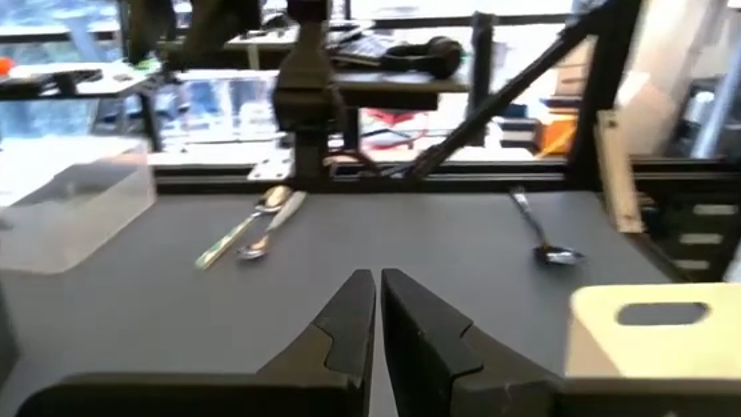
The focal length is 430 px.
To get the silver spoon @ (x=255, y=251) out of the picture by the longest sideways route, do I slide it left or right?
right

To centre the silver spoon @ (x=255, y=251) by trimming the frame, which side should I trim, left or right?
right

